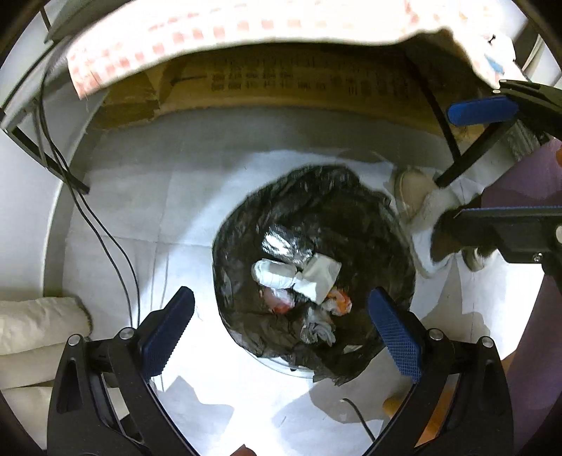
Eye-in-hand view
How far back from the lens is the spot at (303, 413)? Looking through the camera, the spot at (303, 413) is about 0.319 metres away.
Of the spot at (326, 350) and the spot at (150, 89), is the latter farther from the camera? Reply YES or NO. YES
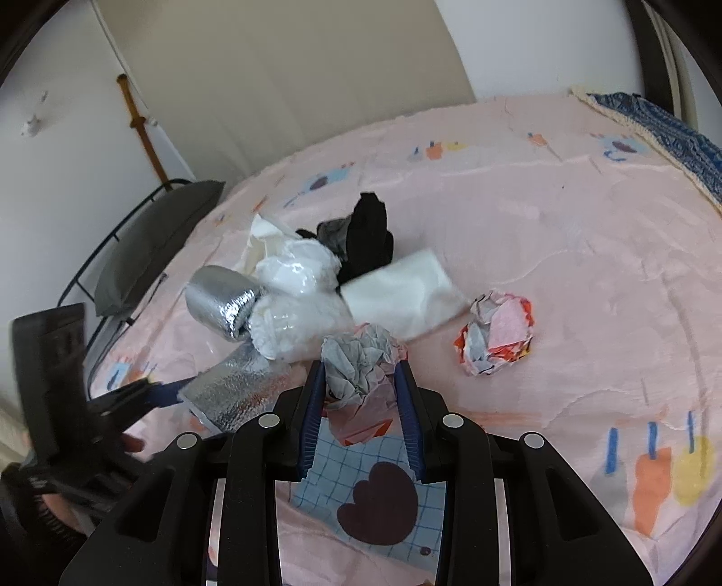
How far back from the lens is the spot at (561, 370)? Looking through the camera, the spot at (561, 370) is about 0.133 metres away.
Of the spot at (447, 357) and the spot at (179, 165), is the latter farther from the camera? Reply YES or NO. YES
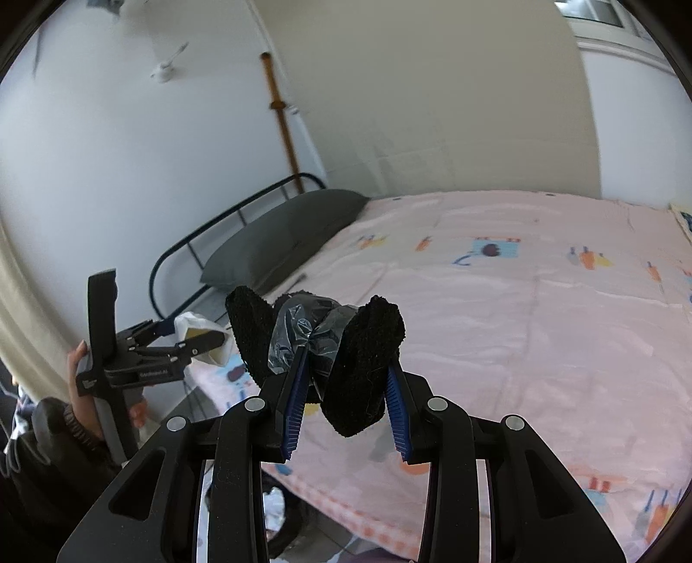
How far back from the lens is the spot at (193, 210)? Looking through the camera, the spot at (193, 210) is about 0.863 metres away.
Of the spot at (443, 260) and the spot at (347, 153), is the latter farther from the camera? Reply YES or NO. YES
